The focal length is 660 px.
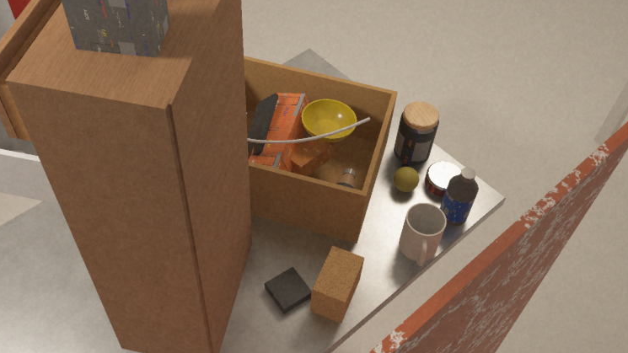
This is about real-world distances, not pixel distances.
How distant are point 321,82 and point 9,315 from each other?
0.80 m

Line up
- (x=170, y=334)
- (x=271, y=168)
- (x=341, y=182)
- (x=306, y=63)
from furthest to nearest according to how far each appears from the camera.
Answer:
(x=306, y=63) → (x=341, y=182) → (x=271, y=168) → (x=170, y=334)

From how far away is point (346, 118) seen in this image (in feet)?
4.79

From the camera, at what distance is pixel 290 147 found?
139.7 centimetres

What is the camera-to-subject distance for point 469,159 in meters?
2.51

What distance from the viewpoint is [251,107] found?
1.61m

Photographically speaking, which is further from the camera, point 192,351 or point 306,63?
point 306,63

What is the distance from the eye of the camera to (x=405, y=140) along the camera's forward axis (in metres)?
1.48

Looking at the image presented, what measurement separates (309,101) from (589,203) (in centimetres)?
63.8

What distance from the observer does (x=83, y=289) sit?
4.268 ft

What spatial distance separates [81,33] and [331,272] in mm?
705

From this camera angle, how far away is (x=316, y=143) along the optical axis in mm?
1430

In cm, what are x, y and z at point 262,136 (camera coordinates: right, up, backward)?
(-10.8, 8.4, -138.5)

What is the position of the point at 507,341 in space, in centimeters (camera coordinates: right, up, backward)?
(59.7, -51.1, -205.6)

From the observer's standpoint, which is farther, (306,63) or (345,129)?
(306,63)

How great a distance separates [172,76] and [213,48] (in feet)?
0.37

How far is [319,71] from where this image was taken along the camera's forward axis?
1723 mm
